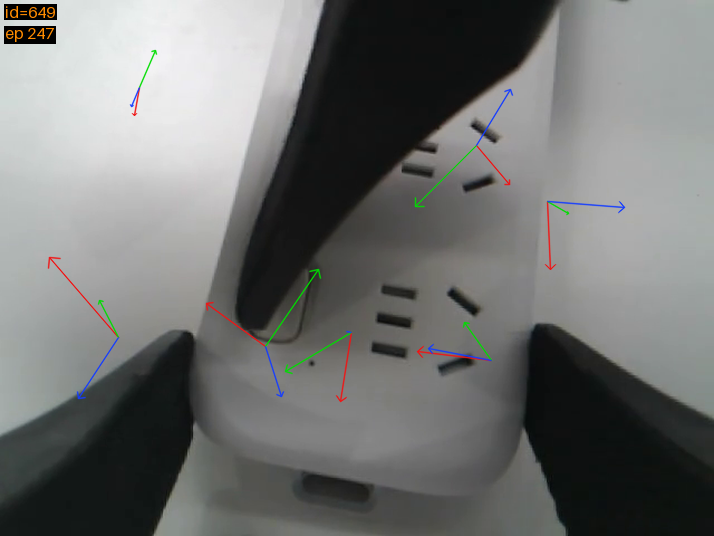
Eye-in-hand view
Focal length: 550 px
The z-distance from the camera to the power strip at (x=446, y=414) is 10.9 cm.
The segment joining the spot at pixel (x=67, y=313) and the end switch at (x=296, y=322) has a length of 6.9 cm.
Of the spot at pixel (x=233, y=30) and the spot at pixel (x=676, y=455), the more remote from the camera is the spot at pixel (x=233, y=30).
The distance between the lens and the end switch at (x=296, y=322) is 11.3 cm.
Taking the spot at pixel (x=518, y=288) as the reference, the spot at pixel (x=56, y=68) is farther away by 4.6 cm.
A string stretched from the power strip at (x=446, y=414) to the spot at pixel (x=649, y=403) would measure 3.8 cm.
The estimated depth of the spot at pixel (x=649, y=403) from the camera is 8.3 cm.
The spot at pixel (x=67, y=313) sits 14.4 cm from the camera.
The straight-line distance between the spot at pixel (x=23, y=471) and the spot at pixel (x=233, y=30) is 13.9 cm.
